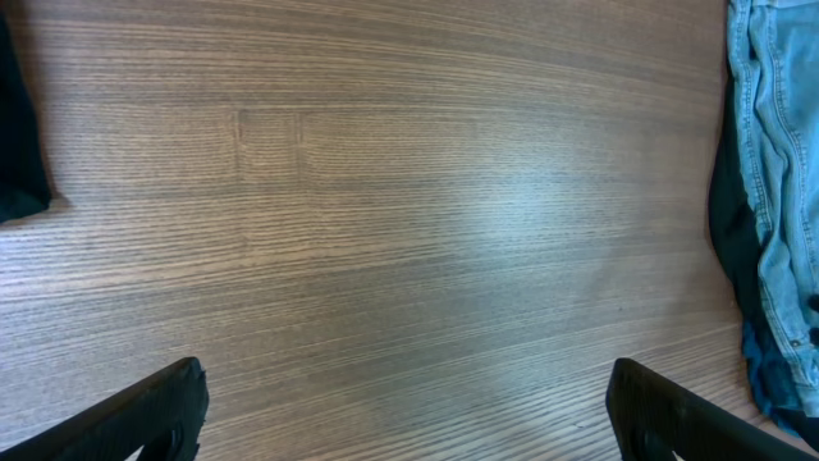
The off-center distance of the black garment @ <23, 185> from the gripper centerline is 17.9 centimeters left.
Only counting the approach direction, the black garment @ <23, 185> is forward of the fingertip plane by 10.9 centimeters.
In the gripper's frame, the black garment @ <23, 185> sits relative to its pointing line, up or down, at 0.8 centimeters up.
